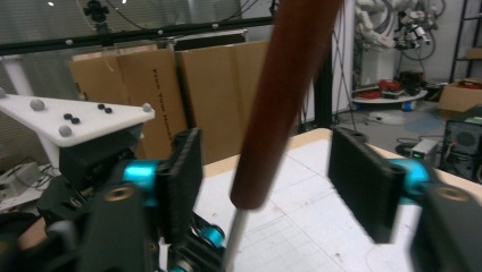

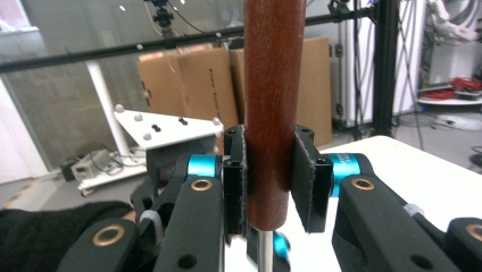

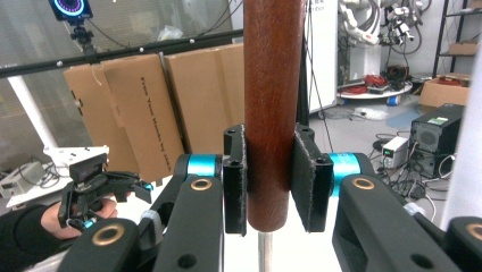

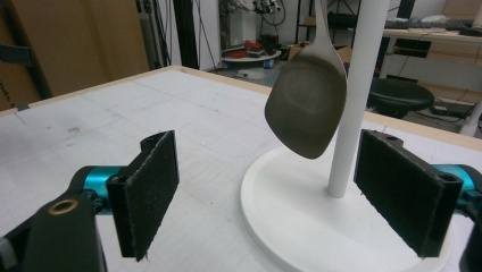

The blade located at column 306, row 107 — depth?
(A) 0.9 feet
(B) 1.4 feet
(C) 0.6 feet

C

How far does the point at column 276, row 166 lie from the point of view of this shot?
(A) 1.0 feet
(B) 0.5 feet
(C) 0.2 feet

A

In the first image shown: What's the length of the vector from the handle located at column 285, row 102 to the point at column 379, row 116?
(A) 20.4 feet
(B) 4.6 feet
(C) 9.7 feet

C

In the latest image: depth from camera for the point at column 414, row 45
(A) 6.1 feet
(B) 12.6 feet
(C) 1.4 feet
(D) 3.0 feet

A

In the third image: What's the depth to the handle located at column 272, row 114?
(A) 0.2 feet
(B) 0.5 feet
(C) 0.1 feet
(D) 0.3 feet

D

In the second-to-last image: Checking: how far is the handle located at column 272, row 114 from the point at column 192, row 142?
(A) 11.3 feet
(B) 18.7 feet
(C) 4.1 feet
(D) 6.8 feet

D

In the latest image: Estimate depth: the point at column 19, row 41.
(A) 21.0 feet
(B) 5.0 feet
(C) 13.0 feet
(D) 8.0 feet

B

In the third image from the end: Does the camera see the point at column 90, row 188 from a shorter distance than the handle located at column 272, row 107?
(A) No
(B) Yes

A

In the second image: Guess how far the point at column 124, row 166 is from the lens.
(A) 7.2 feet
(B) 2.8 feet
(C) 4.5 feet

A

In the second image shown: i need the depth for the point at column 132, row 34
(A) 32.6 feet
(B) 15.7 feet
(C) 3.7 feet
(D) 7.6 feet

D

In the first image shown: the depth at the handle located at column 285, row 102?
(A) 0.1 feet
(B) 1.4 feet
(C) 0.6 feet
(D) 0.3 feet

D

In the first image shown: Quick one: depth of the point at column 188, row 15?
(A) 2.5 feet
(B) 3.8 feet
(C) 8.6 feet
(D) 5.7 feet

C

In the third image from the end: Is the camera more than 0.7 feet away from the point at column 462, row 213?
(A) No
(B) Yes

B

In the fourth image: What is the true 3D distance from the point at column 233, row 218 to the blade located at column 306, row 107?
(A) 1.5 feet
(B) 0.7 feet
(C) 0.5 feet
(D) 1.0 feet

C

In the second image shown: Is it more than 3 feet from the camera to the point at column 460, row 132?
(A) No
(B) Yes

B

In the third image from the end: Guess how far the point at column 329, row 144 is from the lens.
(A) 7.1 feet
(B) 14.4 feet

A

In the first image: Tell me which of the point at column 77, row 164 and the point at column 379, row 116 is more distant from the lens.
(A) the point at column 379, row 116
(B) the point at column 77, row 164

A

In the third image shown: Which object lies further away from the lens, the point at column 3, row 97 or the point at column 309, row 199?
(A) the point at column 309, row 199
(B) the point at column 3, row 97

B

